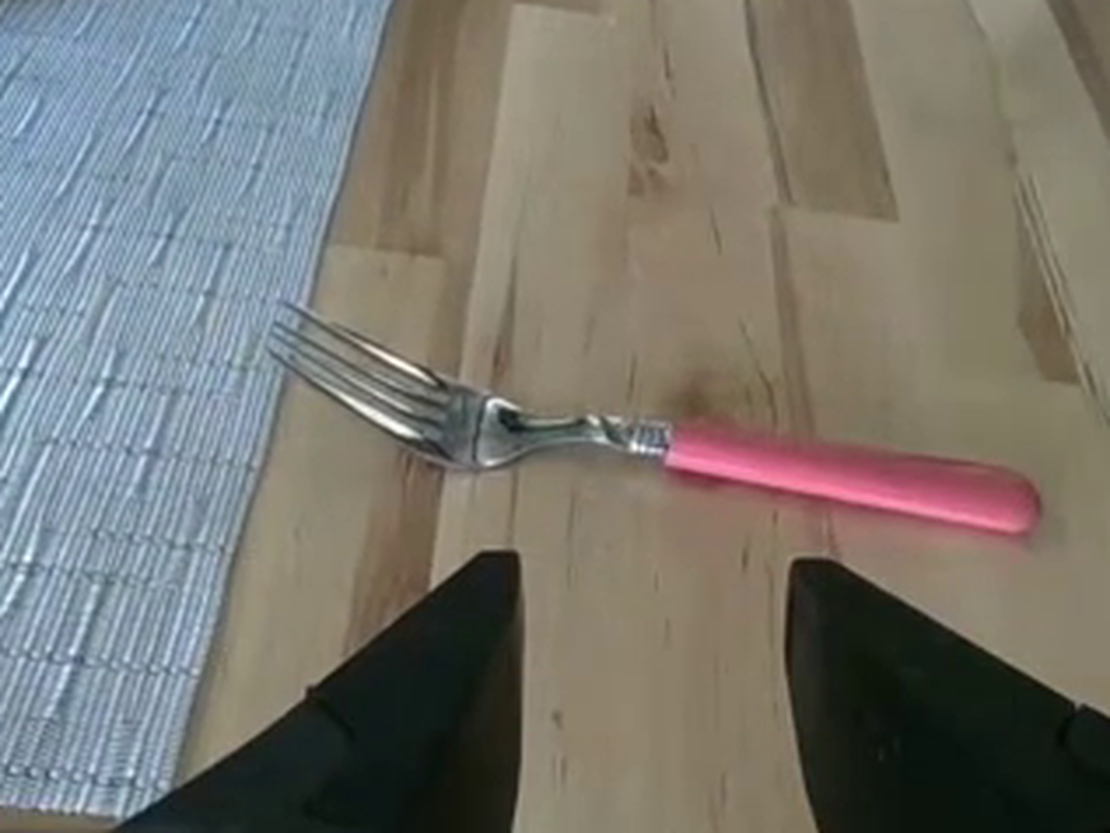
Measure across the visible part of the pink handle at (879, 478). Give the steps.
Real size: about 9.3 cm
Edge pixels: (673, 439), (1038, 508)
Size in pixels = sqrt((1038 - 673)^2 + (508 - 439)^2) = 371 px
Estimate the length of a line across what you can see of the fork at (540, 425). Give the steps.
Real size: about 19.3 cm
Edge pixels: (283, 367), (1017, 535)
Size in pixels = sqrt((1017 - 283)^2 + (535 - 367)^2) = 753 px
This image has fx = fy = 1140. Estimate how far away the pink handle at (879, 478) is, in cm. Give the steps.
Distance from the camera = focal length * real size / size in pixels = 1140 * 9.3 / 371 = 28.6 cm
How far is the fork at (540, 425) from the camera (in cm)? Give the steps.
Distance from the camera = focal length * real size / size in pixels = 1140 * 19.3 / 753 = 29.2 cm
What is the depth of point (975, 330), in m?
0.337
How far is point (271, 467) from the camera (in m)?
0.274
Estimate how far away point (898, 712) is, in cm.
8.0
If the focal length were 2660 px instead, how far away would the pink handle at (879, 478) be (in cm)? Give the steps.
Distance from the camera = focal length * real size / size in pixels = 2660 * 9.3 / 371 = 66.7 cm
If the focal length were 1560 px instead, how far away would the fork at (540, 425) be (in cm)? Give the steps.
Distance from the camera = focal length * real size / size in pixels = 1560 * 19.3 / 753 = 40.0 cm
